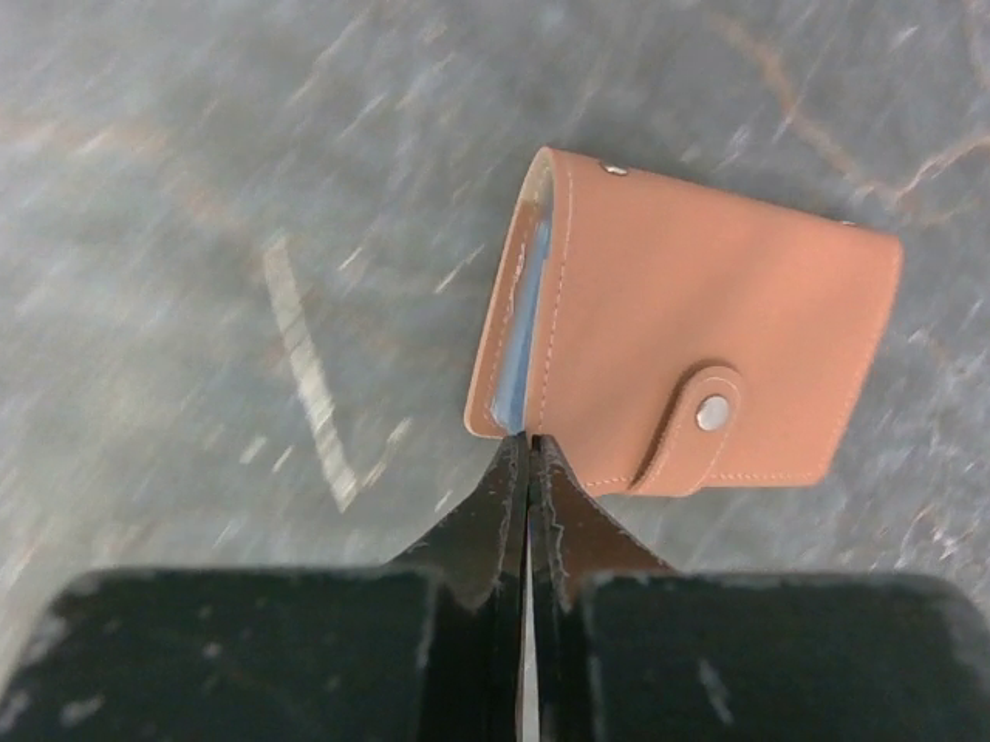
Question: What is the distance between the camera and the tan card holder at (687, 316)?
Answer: 162 millimeters.

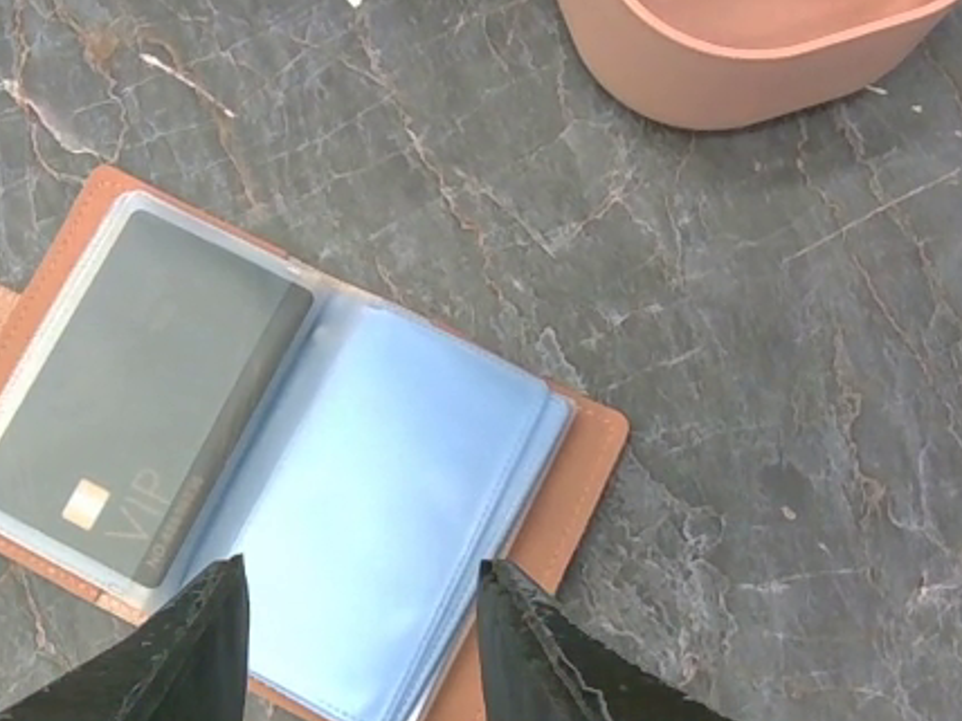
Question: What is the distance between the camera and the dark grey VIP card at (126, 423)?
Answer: 244 millimeters.

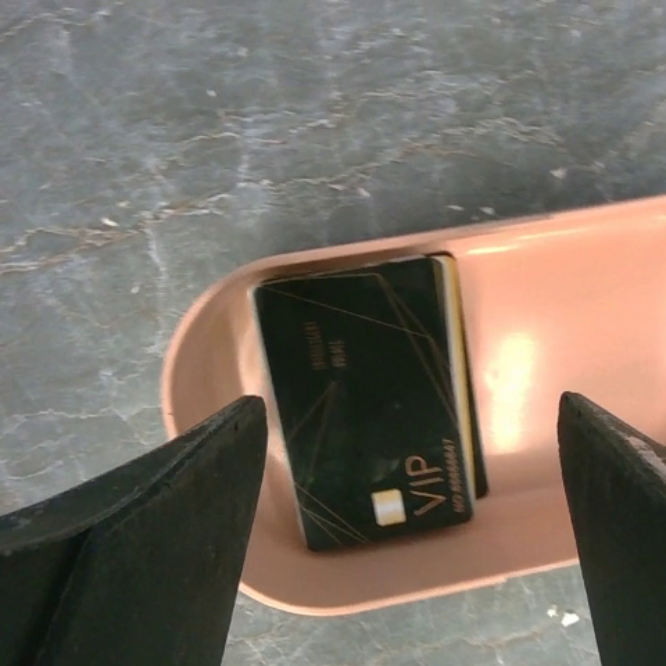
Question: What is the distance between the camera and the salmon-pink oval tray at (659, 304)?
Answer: 204 millimeters.

